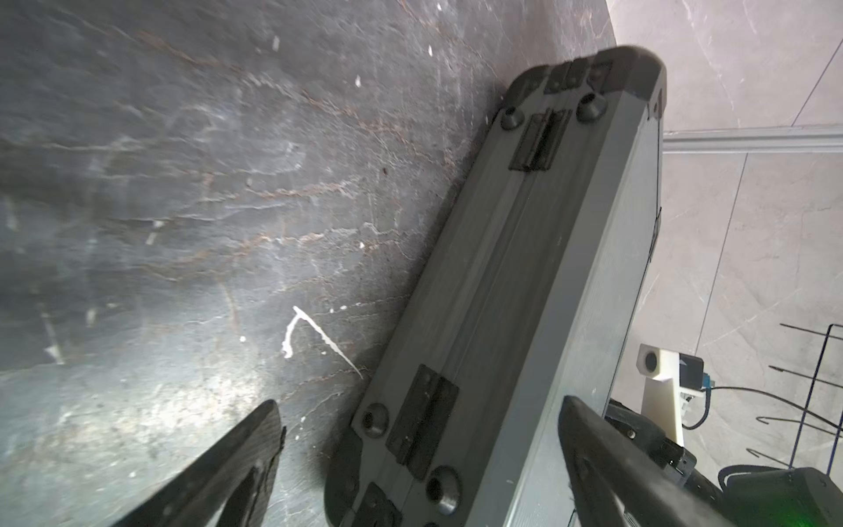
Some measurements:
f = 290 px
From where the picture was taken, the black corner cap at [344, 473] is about 162 mm away.
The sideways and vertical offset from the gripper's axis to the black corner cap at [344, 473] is 42 mm to the left and 85 mm down.
